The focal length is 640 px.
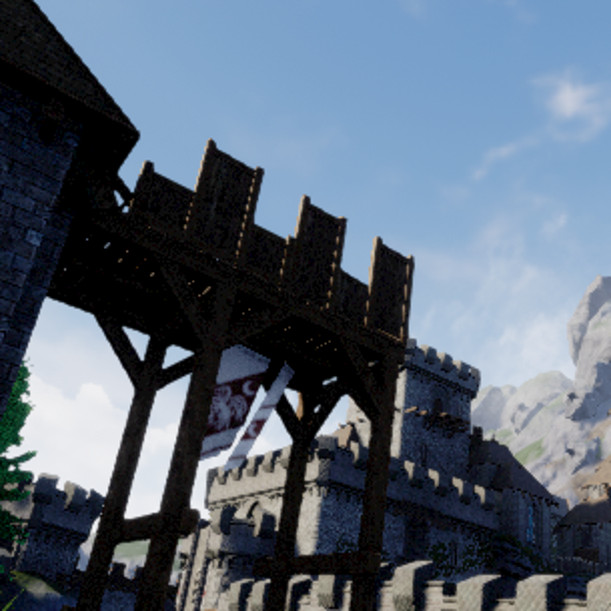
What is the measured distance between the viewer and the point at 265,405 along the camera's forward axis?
13694 mm

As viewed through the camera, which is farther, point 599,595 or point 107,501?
point 599,595

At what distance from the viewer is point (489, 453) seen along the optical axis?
214ft

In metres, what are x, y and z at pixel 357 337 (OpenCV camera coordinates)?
(1.06, 0.70, 12.57)

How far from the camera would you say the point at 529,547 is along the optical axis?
192ft

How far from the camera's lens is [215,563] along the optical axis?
4888cm

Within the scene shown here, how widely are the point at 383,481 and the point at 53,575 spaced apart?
4478 cm

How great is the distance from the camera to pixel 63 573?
46739 mm

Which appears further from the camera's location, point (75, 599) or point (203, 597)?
point (203, 597)

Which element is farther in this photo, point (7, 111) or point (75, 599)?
point (75, 599)

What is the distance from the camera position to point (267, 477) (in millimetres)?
55546

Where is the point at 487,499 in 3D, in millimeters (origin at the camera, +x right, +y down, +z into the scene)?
(16944, 18160, 56851)

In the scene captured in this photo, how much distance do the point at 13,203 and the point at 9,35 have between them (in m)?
2.36

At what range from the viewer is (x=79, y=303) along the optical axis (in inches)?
504

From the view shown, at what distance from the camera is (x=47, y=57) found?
8.78 m

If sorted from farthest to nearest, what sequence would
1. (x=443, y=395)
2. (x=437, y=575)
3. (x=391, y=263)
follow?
(x=443, y=395), (x=437, y=575), (x=391, y=263)

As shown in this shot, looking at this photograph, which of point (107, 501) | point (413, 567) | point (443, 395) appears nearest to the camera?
point (107, 501)

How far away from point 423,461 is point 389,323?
52527 millimetres

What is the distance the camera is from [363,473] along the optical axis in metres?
50.6

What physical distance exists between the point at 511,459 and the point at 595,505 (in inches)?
409

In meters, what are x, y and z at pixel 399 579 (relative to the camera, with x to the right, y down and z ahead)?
(4.34, 12.61, 27.93)

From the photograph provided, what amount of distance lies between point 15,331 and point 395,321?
7.31 metres

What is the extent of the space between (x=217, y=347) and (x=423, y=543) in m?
47.8
